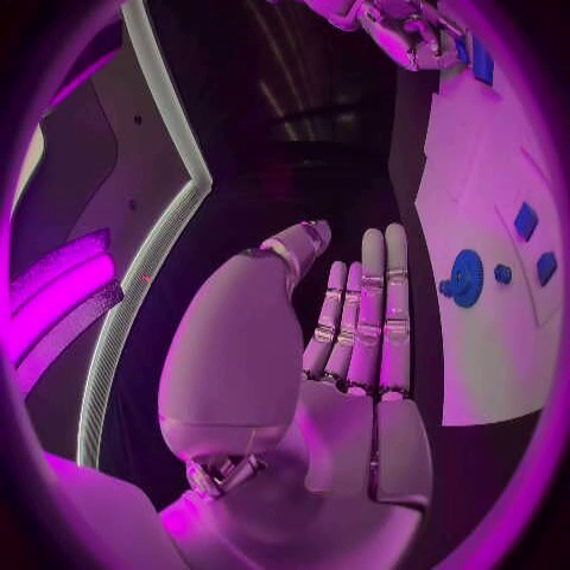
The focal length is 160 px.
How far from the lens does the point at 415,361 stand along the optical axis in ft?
0.850
